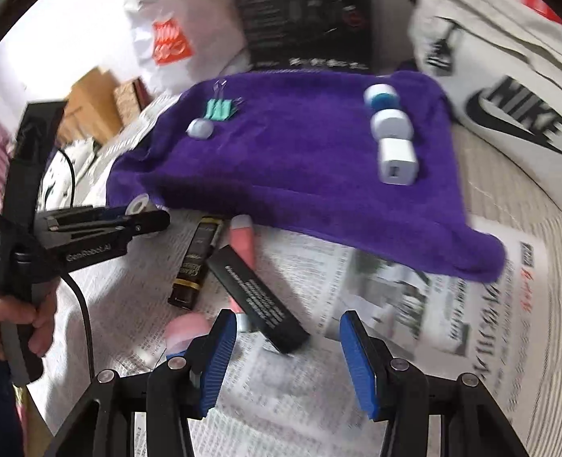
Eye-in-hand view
How far away from the viewer does point (234, 93) sit? (Unit: centimetres) A rough figure will do. Spell it out. -> thirty-one centimetres
How far away from the viewer does point (107, 278) sit? (Unit: centimetres) A rough figure will do. Spell it out. -> twenty centimetres
How far away from the viewer does point (164, 258) sit? (Unit: centimetres) A rough figure will do. Spell it out. -> twenty centimetres
How far away from the viewer does point (282, 170) sit? (Unit: centimetres) A rough figure will do. Spell it out. -> twenty-two centimetres
How far away from the viewer does point (357, 181) sit? (Unit: centimetres) A rough figure will do. Spell it out. -> twenty centimetres
How far away from the viewer does point (196, 47) sit? (Unit: centimetres) A rough figure will do. Spell it out. -> thirty-one centimetres
how far away is point (447, 290) from the camera in this shot
(Unit: centimetres) A rough figure will do. Spell it out. -> fourteen centimetres
